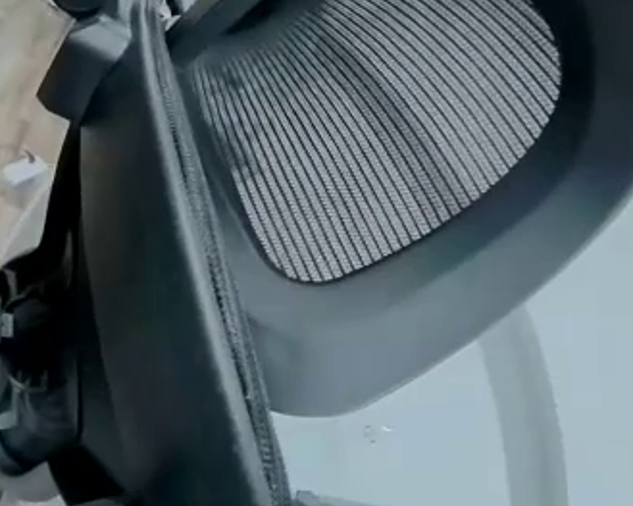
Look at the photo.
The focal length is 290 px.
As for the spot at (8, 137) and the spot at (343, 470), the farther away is the spot at (8, 137).
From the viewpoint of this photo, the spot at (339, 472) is 65.6 centimetres away.
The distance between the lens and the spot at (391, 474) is 67.4 centimetres.
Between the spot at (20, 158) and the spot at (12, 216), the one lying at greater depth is the spot at (20, 158).
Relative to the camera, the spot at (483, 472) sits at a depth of 71.6 centimetres.
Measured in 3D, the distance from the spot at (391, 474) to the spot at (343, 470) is 14.4 centimetres.
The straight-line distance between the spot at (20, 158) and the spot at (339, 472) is 171.8 centimetres.
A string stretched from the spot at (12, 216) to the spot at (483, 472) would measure 186.5 centimetres.
